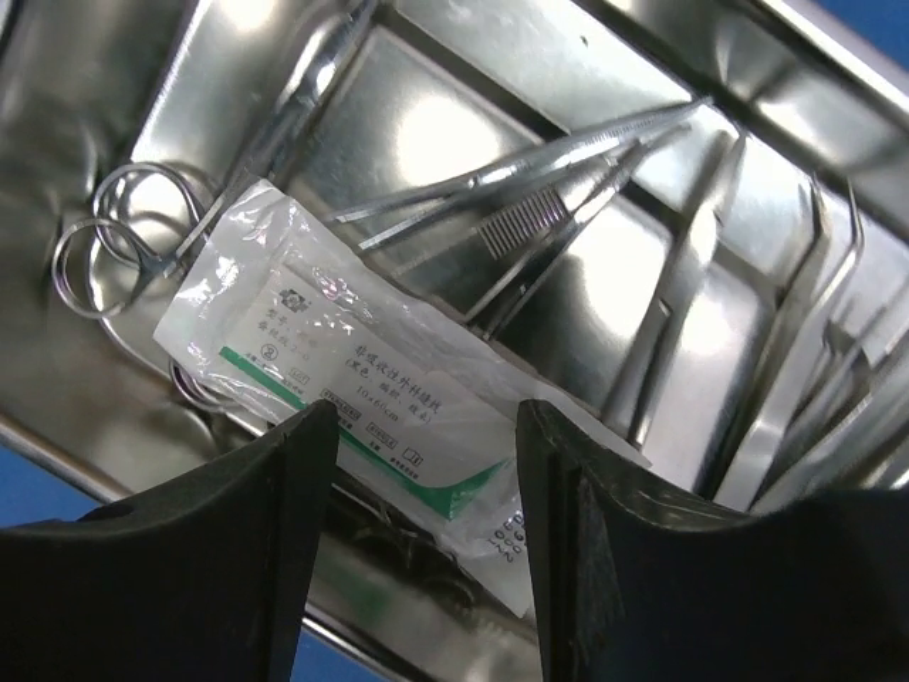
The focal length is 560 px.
- the scissors seen at (294, 114) side relative to gripper (left/right): left
- end effector advance needed to reach the scissors seen at (294, 114): 5.5 cm
